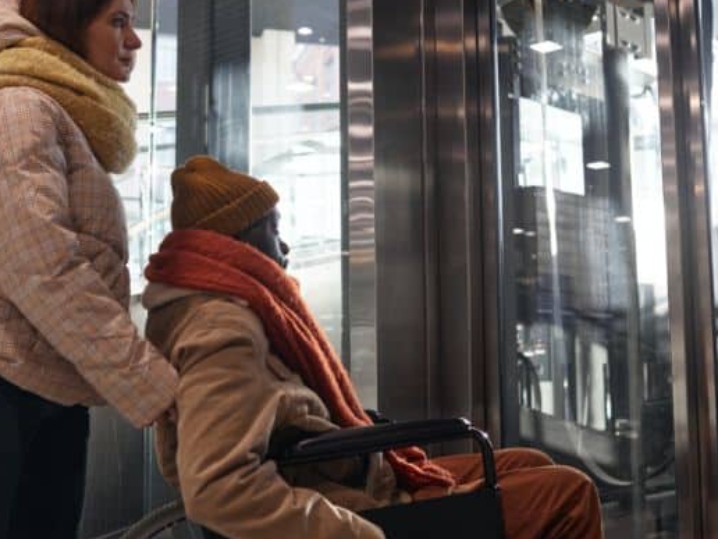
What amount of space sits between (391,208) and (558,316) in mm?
562

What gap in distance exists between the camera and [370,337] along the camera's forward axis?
284cm

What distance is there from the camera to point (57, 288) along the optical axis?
158 cm

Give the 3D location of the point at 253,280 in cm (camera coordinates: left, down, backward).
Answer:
(17, 2, -170)

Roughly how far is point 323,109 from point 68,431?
144 cm

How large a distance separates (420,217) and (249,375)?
60.6 inches

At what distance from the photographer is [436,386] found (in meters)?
3.00

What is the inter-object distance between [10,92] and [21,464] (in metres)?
0.62

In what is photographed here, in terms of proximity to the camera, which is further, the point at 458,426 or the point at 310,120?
the point at 310,120

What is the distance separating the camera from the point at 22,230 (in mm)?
1584

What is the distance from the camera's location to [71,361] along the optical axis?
5.29 feet

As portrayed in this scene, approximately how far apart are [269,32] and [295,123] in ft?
1.06

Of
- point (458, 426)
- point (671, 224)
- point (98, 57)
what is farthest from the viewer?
point (671, 224)

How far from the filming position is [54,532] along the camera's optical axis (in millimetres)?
1817

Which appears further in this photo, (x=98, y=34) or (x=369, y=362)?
(x=369, y=362)

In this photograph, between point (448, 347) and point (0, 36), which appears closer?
point (0, 36)

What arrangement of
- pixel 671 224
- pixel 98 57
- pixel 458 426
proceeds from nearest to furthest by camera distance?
pixel 458 426 < pixel 98 57 < pixel 671 224

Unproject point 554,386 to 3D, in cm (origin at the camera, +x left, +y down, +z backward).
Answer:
(-55, 33, -290)

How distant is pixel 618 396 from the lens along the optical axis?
2746mm

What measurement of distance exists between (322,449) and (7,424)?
0.51m

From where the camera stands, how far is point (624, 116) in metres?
2.79

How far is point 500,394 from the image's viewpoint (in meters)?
3.01

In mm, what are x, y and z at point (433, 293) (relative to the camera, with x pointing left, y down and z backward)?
(-219, 70, -3028)
